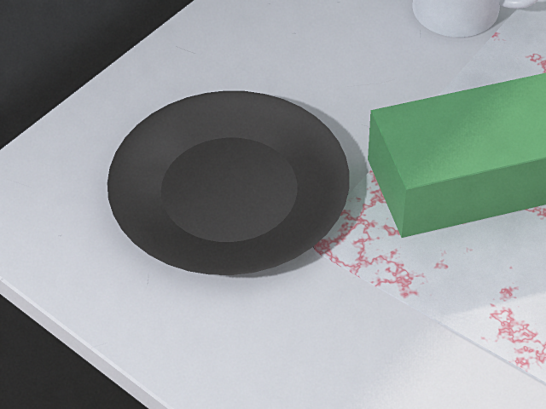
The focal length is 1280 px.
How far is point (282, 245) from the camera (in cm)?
97.8
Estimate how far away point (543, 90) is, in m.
1.011
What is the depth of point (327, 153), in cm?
103.4
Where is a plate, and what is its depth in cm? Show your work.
Location: (228, 182)
Opposite edges: (107, 182), (349, 182)
Size in the image = 349 − 107 = 242 px
True size ≈ 19.2 cm
Depth = focal length × true size / size in the image = 1280 × 19.2 / 242 = 101.6 cm
